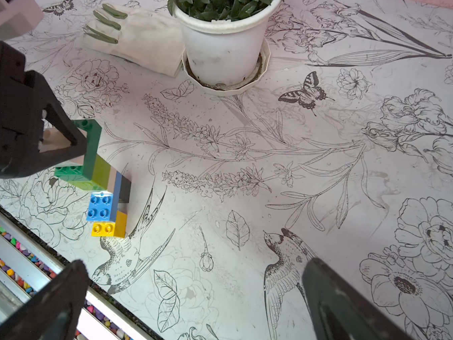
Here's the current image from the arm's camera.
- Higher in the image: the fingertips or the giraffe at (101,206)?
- The giraffe at (101,206) is higher in the image.
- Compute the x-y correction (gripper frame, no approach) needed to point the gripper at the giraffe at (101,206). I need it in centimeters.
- It's 12.5 cm left and 11.4 cm down in the gripper's frame.
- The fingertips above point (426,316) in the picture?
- Yes.
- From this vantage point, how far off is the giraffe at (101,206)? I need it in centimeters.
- The depth is 29.8 cm.
